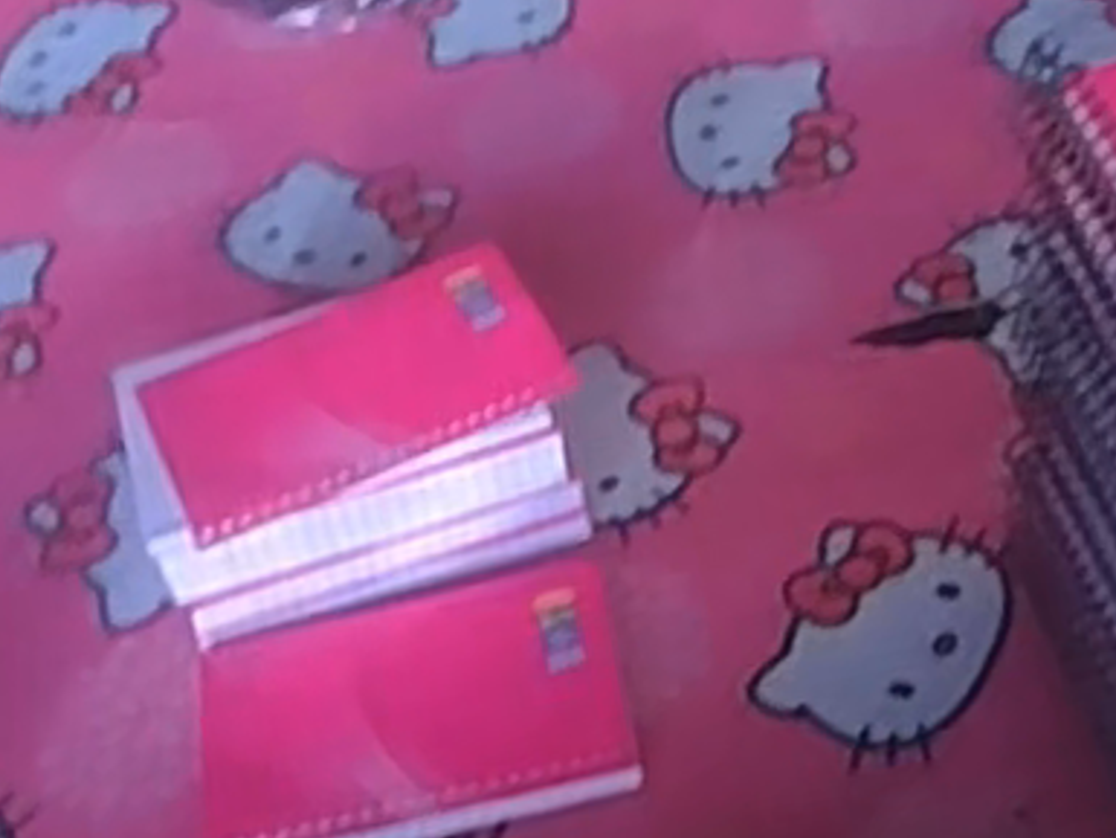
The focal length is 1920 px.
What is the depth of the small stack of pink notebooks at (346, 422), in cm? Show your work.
Opposite edges: (135, 503), (573, 379)
Actual size ≈ 15.1 cm
Size in pixels = sqrt((573 - 135)^2 + (503 - 379)^2) = 455 px
Distance = focal length * actual size / size in pixels = 1920 * 15.1 / 455 = 63.7 cm
